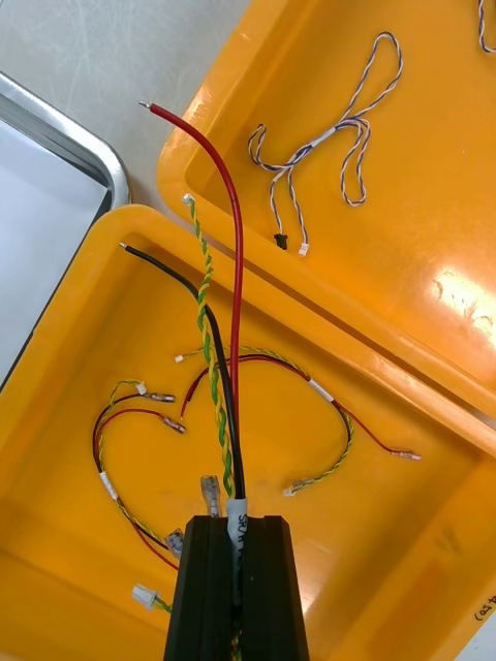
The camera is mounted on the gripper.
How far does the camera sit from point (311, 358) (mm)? 300 mm or so.
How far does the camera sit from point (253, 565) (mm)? 87 mm or so.
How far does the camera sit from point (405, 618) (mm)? 304 mm or so.
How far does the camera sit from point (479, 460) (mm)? 315 mm or so.
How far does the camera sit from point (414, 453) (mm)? 315 mm or so.
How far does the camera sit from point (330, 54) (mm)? 266 mm or so.
